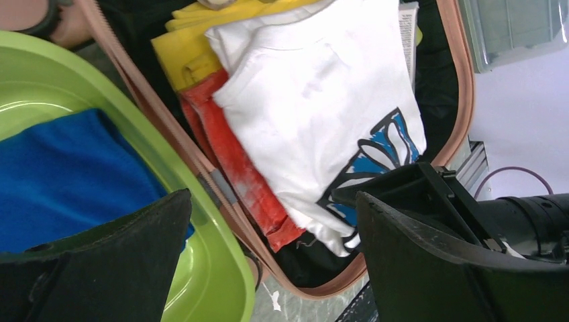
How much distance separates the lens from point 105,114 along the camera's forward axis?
0.213m

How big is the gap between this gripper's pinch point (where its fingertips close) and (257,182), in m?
0.136

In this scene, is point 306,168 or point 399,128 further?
point 399,128

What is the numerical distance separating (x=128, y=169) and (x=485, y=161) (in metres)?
0.849

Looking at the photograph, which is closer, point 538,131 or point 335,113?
point 335,113

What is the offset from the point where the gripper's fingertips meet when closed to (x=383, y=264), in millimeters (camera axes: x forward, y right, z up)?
(-41, 43, -21)

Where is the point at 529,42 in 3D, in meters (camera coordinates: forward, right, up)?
(0.416, 0.357, 0.175)

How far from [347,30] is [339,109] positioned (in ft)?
0.289

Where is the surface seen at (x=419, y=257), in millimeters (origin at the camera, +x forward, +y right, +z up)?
(80, 38, -26)

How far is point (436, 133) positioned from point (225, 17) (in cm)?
36.3

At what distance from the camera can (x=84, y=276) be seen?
0.070 m

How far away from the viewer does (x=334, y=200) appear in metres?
0.269

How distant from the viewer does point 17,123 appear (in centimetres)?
20.9

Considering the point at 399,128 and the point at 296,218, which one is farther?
the point at 399,128

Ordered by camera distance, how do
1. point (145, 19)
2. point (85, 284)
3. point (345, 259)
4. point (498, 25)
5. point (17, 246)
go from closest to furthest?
point (85, 284), point (17, 246), point (145, 19), point (345, 259), point (498, 25)

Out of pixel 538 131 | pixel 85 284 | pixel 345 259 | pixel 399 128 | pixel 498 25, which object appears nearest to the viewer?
pixel 85 284

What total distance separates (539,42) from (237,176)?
1.538ft

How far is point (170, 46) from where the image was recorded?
252mm

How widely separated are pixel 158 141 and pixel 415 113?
33.5 cm

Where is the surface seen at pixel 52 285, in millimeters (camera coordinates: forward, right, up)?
(60, -49, -26)

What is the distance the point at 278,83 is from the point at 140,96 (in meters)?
0.109

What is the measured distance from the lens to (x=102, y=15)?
17.0 centimetres

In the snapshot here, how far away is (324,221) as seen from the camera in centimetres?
26.7

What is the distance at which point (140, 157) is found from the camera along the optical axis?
0.232 metres

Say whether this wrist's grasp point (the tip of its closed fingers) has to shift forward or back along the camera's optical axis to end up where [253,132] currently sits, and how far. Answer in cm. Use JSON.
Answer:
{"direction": "forward", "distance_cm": 8.8}

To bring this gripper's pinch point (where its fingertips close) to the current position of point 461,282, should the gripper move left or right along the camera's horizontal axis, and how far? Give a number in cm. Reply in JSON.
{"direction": "right", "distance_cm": 4.4}

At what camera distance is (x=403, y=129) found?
379 millimetres
